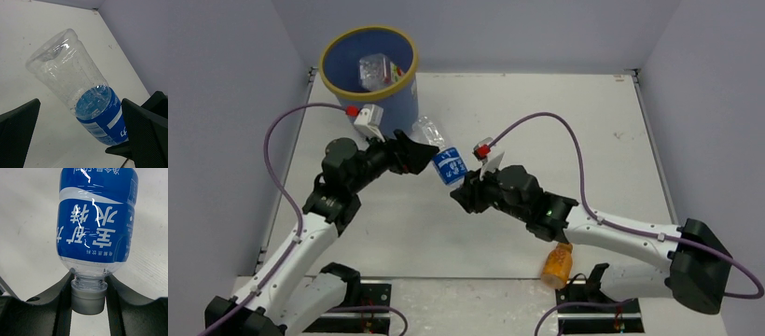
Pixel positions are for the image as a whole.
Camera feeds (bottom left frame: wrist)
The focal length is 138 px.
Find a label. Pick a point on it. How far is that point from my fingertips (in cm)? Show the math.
Where the fingertips would meet: at (89, 270), depth ~ 14.9 cm
Label: at (95, 227), depth ~ 8.5 cm
Forward = object depth - fingertip depth = 8.5 - 14.9 = -6.4 cm
Right of the fingertips ~ 0.4 cm
Down from the fingertips ~ -3.4 cm
Straight-line distance = sqrt(forward**2 + right**2 + down**2) = sqrt((-6.4)**2 + 0.4**2 + (-3.4)**2) = 7.3 cm
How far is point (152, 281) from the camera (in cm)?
24.8
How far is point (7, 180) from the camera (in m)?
0.412
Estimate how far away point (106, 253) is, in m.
0.088
